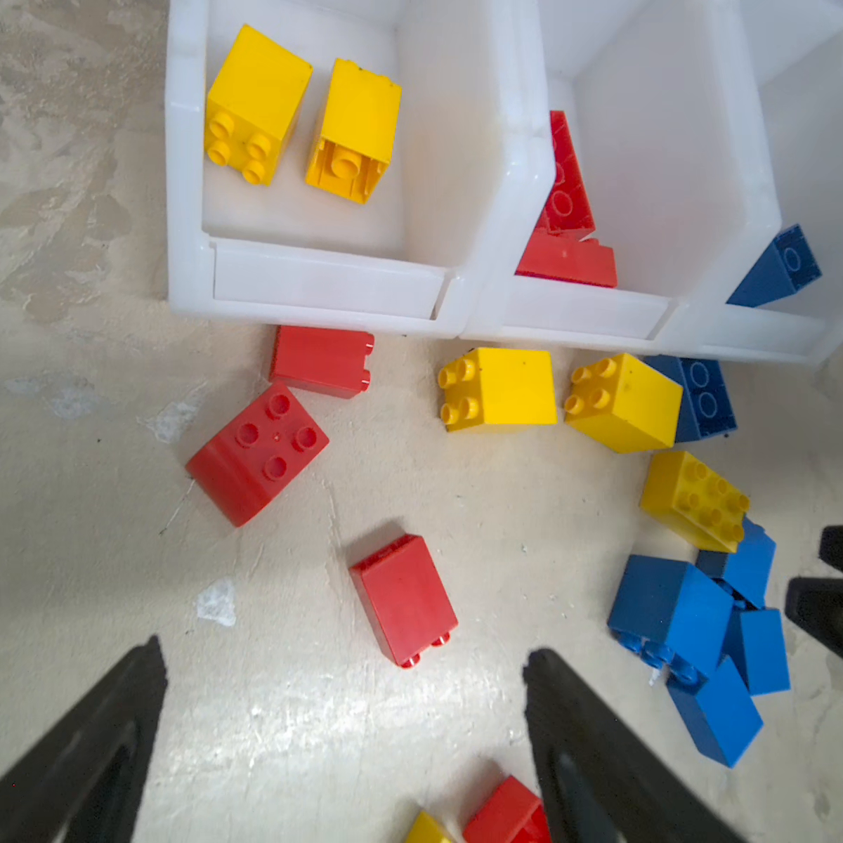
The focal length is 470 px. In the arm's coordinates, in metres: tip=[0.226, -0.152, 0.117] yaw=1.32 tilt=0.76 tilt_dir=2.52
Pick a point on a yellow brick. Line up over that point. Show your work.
Yellow brick: pixel (254, 97)
Spot straight below the gripper: (270, 605)
Gap right in the picture ≈ -0.019 m
Gap up in the picture ≈ 0.184 m
Picture right, in the arm's axes = (cos(yaw), sin(yaw)) = (cos(1.32), sin(1.32)) = (0.248, 0.969)
Picture up, in the arm's axes = (-sin(yaw), cos(yaw)) = (-0.969, 0.248)
Move = gap right * picture right + gap up * picture up = -0.019 * (0.248, 0.969) + 0.184 * (-0.969, 0.248) = (-0.183, 0.027) m
New position = tip + move = (0.226, -0.152) + (-0.183, 0.027) = (0.043, -0.125) m
Distance to move = sqrt((-0.183)^2 + 0.027^2) = 0.185 m
Lined up already (within 0.02 m)? 0.185 >= 0.02, so no
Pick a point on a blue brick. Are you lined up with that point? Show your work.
Blue brick: pixel (718, 712)
Spot straight below the gripper: (270, 605)
Gap right in the picture ≈ 0.218 m
Gap up in the picture ≈ -0.056 m
Picture right, in the arm's axes = (cos(yaw), sin(yaw)) = (cos(1.32), sin(1.32)) = (0.248, 0.969)
Picture up, in the arm's axes = (-sin(yaw), cos(yaw)) = (-0.969, 0.248)
Move = gap right * picture right + gap up * picture up = 0.218 * (0.248, 0.969) + (-0.056) * (-0.969, 0.248) = (0.108, 0.197) m
New position = tip + move = (0.226, -0.152) + (0.108, 0.197) = (0.334, 0.045) m
Distance to move = sqrt(0.108^2 + 0.197^2) = 0.225 m
Lined up (within 0.02 m)? 0.225 >= 0.02, so no
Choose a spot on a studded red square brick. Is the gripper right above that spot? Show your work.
Studded red square brick: pixel (273, 440)
Spot straight below the gripper: (270, 605)
Gap right in the picture ≈ -0.005 m
Gap up in the picture ≈ 0.059 m
Picture right, in the arm's axes = (cos(yaw), sin(yaw)) = (cos(1.32), sin(1.32)) = (0.248, 0.969)
Picture up, in the arm's axes = (-sin(yaw), cos(yaw)) = (-0.969, 0.248)
Move = gap right * picture right + gap up * picture up = -0.005 * (0.248, 0.969) + 0.059 * (-0.969, 0.248) = (-0.058, 0.010) m
New position = tip + move = (0.226, -0.152) + (-0.058, 0.010) = (0.168, -0.142) m
Distance to move = sqrt((-0.058)^2 + 0.010^2) = 0.059 m
Lined up (within 0.02 m)? 0.059 >= 0.02, so no
